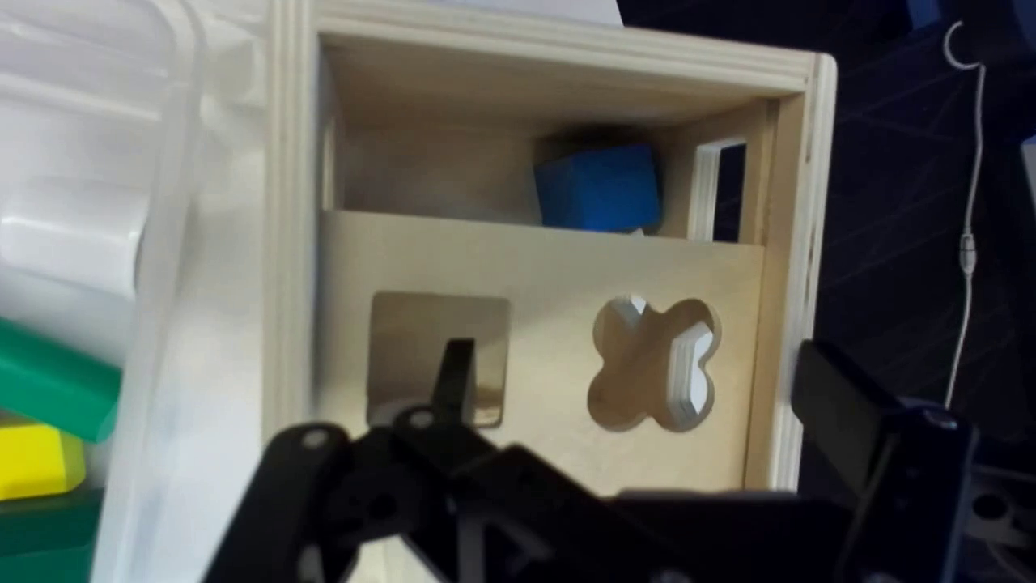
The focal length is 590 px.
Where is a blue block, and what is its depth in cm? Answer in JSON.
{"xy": [595, 185], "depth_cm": 21.5}
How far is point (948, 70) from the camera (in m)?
1.224
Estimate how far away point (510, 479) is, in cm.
9.1
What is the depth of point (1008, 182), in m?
1.294
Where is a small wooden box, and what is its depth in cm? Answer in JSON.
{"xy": [433, 95], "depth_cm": 18.0}
